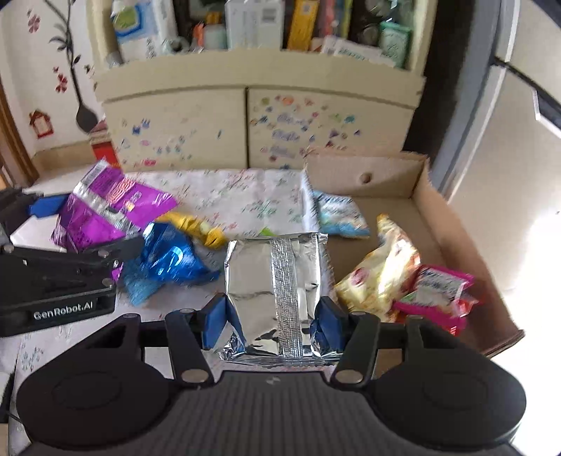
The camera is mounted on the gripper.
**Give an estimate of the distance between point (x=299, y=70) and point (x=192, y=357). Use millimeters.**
374 millimeters or so.

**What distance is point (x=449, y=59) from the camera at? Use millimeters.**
Depth: 292 millimeters.

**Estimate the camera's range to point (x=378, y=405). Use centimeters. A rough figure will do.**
4 centimeters or so.

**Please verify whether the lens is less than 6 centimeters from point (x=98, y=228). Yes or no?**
No.

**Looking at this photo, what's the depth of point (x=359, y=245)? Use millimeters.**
That's 316 millimeters.

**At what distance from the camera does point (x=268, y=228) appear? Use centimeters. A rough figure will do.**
It's 34 centimeters away.

